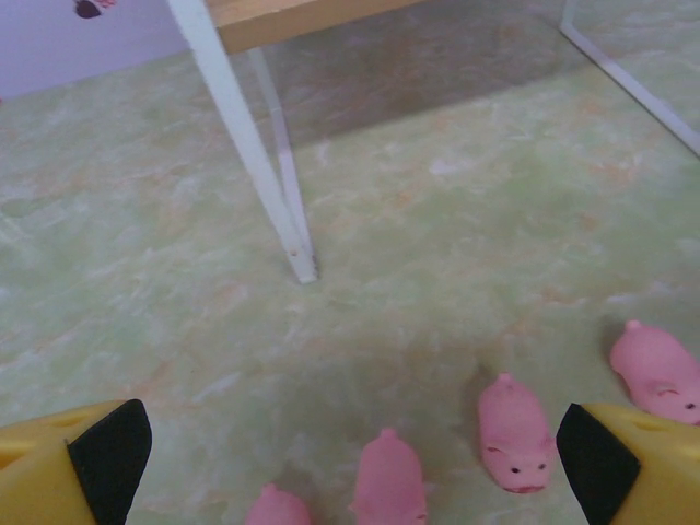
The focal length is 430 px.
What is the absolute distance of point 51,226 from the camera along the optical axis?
35.6cm

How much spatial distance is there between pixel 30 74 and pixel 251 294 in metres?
0.441

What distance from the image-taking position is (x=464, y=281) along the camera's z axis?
26.3 cm

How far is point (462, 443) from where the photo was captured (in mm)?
209

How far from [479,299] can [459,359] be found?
40 mm

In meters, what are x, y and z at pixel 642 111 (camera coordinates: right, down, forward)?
(0.223, -0.115, 0.325)

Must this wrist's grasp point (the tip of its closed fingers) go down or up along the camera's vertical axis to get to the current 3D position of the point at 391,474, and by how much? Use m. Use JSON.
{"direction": "down", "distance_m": 0.062}

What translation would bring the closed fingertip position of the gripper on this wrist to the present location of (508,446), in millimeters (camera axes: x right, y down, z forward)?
(66, 49, 87)

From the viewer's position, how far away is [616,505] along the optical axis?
0.076 meters

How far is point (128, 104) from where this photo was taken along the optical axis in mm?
455

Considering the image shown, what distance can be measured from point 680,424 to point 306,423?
0.591 ft

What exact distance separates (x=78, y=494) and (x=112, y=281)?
26.9cm

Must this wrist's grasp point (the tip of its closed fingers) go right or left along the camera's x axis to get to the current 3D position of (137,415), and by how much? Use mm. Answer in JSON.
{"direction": "left", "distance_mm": 46}

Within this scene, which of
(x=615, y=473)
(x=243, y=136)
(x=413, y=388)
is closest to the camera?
(x=615, y=473)

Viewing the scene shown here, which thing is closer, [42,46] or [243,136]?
[243,136]

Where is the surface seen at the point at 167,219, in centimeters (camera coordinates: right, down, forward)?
(-14.4, -3.4, 33.9)

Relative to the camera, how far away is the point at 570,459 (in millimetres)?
90

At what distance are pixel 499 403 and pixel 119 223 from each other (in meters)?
0.309

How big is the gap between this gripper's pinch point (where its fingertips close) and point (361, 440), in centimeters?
13.7

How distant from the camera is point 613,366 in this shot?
0.701ft

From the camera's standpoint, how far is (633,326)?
207mm

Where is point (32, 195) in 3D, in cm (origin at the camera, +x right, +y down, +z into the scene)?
(-28.9, -6.1, 38.6)

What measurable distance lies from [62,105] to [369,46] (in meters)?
0.346

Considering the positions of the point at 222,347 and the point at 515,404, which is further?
the point at 222,347

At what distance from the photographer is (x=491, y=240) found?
277mm

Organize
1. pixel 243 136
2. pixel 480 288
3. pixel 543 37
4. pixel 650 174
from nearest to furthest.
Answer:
pixel 243 136 < pixel 480 288 < pixel 650 174 < pixel 543 37

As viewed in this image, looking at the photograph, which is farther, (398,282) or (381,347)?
(398,282)
